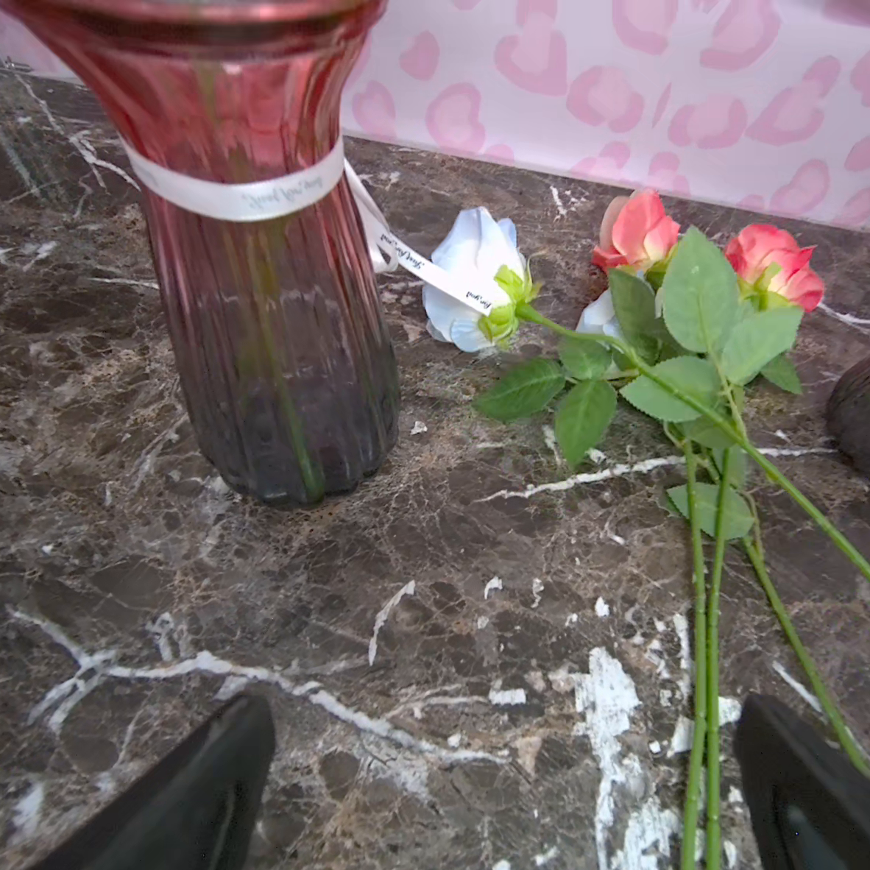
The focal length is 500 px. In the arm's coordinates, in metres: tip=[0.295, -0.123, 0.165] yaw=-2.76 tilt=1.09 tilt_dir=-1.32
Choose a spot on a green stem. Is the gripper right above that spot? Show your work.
Green stem: at (698, 547)
Where the gripper would land: (420, 767)
Gap right in the image ≈ 0.151 m
Gap up in the image ≈ 0.103 m
Image right, in the arm's axes = (cos(yaw), sin(yaw)) = (cos(-2.76), sin(-2.76)) = (-0.928, -0.372)
Image up, in the arm's axes = (-sin(yaw), cos(yaw)) = (0.372, -0.928)
Move = gap right · image right + gap up · image up = 0.151 · (-0.928, -0.372) + 0.103 · (0.372, -0.928) = (-0.102, -0.152) m
Target = tip + move = (0.295, -0.123) + (-0.102, -0.152) = (0.193, -0.275) m
Distance to move = √((-0.102)² + (-0.152)²) = 0.183 m
Lined up (within 0.02 m)? 0.183 ≥ 0.02, so no
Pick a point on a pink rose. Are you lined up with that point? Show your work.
Pink rose: at (762, 246)
Where the gripper would land: (420, 767)
Gap right in the image ≈ 0.224 m
Gap up in the image ≈ 0.315 m
Image right, in the arm's axes = (cos(yaw), sin(yaw)) = (cos(-2.76), sin(-2.76)) = (-0.928, -0.372)
Image up, in the arm's axes = (-sin(yaw), cos(yaw)) = (0.372, -0.928)
Move = gap right · image right + gap up · image up = 0.224 · (-0.928, -0.372) + 0.315 · (0.372, -0.928) = (-0.091, -0.376) m
Target = tip + move = (0.295, -0.123) + (-0.091, -0.376) = (0.204, -0.499) m
Distance to move = √((-0.091)² + (-0.376)²) = 0.387 m
Lined up (within 0.02 m)? 0.387 ≥ 0.02, so no
